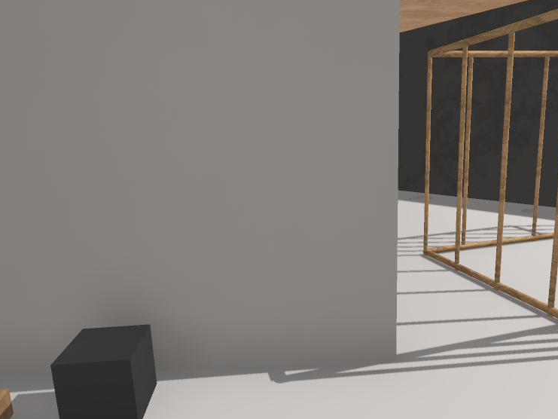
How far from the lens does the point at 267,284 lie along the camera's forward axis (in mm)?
257

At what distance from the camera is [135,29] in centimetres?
23.1

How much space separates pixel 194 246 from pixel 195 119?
7.5 cm

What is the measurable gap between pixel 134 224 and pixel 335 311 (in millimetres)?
133

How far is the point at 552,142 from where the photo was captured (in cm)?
76.3

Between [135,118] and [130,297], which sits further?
[130,297]

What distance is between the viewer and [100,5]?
0.229 m

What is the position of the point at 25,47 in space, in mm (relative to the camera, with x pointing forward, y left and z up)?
(235, 140, 89)

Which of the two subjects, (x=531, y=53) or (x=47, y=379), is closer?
(x=47, y=379)

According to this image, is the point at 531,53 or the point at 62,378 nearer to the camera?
the point at 62,378

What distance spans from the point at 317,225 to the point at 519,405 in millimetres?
144

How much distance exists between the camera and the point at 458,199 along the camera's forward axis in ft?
1.343

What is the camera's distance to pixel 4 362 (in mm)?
272

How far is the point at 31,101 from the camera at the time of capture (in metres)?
0.240

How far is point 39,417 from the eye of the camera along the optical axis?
230mm

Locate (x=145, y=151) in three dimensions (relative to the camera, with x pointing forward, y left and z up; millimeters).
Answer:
(243, 77, 34)

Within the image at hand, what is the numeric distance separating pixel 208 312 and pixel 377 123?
0.501ft

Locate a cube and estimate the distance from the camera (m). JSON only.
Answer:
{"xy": [105, 379], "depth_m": 0.212}
